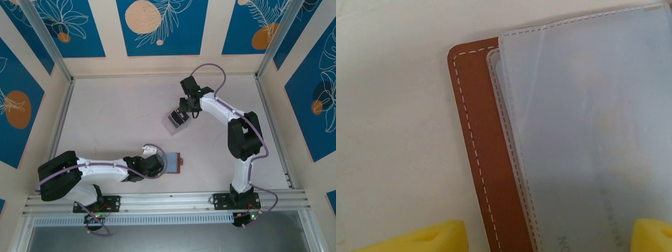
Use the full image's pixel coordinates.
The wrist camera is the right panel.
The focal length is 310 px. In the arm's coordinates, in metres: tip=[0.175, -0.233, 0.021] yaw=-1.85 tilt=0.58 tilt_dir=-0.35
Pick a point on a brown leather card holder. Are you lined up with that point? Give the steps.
Brown leather card holder: at (481, 167)
Going straight down, the gripper lands at: (549, 235)
Gap right in the picture ≈ -0.021 m
Gap up in the picture ≈ 0.020 m
Picture right, in the arm's axes = (cos(yaw), sin(yaw)) = (cos(-1.85), sin(-1.85)) = (-0.276, -0.961)
Picture up, in the arm's axes = (-sin(yaw), cos(yaw)) = (0.961, -0.276)
Move = gap right × picture right + gap up × picture up = -0.021 × (-0.276, -0.961) + 0.020 × (0.961, -0.276) = (0.025, 0.015) m
New position = tip + move = (0.175, -0.233) + (0.025, 0.015) = (0.200, -0.218) m
Distance to move = √(0.025² + 0.015²) = 0.029 m
Lined up (within 0.02 m)? 0.029 ≥ 0.02, so no
